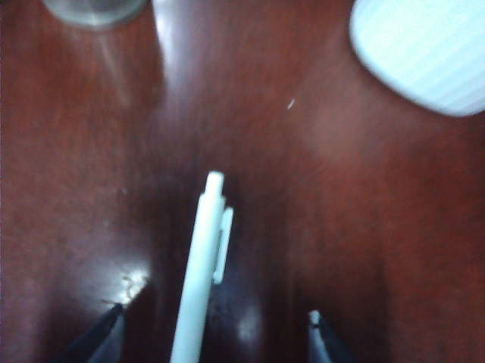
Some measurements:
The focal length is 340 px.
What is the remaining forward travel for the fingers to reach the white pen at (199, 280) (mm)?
20 mm
